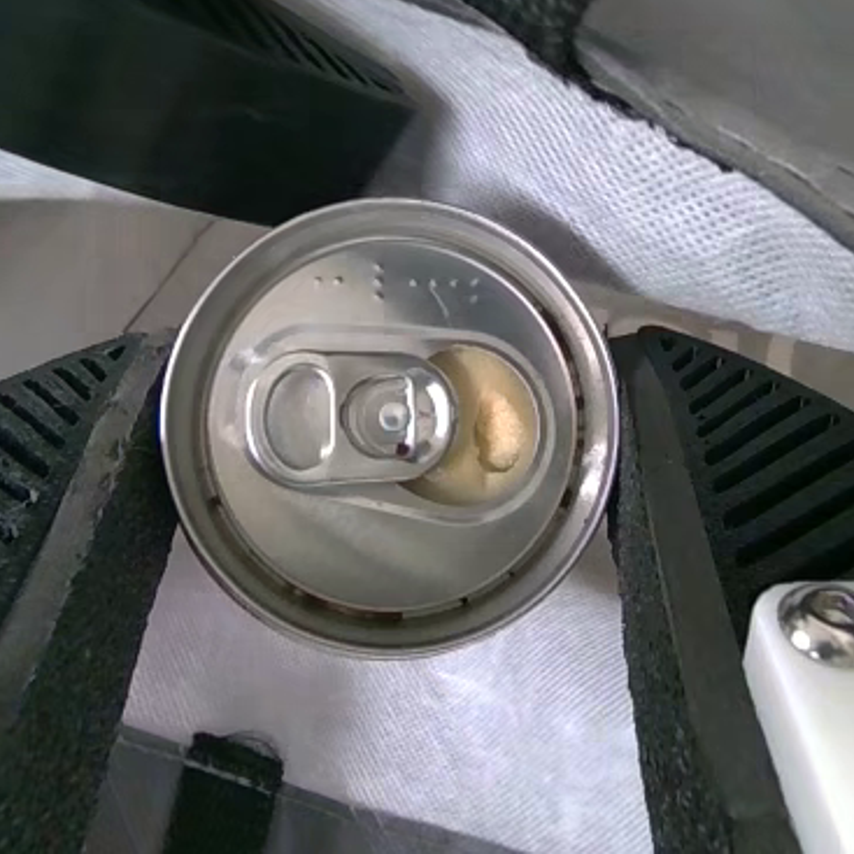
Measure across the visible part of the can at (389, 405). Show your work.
Actual span ≈ 5.1 cm
Edge pixels: (389, 201), (389, 657)
Apparent span = 657 - 201 = 456 px
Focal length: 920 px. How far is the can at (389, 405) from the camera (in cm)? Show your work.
Distance from the camera = focal length * actual span / apparent span = 920 * 5.1 / 456 = 10.3 cm
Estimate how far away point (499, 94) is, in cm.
12.6
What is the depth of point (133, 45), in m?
0.10
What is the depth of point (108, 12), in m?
0.10
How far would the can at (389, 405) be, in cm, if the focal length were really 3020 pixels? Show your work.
Distance from the camera = focal length * actual span / apparent span = 3020 * 5.1 / 456 = 33.8 cm
